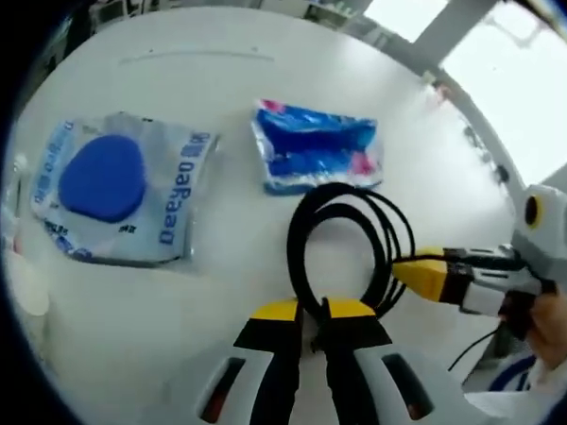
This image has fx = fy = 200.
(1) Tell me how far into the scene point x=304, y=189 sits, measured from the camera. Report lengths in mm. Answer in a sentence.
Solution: Point x=304, y=189 has a depth from the camera of 171 millimetres.
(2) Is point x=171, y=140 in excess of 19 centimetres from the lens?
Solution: No.
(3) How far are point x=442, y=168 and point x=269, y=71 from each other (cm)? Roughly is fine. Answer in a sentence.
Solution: The 3D distance between point x=442, y=168 and point x=269, y=71 comes to 36 centimetres.
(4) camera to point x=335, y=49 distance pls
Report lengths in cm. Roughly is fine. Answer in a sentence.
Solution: Looking through the camera, point x=335, y=49 is about 41 centimetres away.
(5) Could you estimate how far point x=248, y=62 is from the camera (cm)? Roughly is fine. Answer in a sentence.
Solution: Point x=248, y=62 is at a depth of 24 centimetres.
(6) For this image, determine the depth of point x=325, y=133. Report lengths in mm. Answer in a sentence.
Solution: Measured from the camera, point x=325, y=133 is 173 millimetres away.
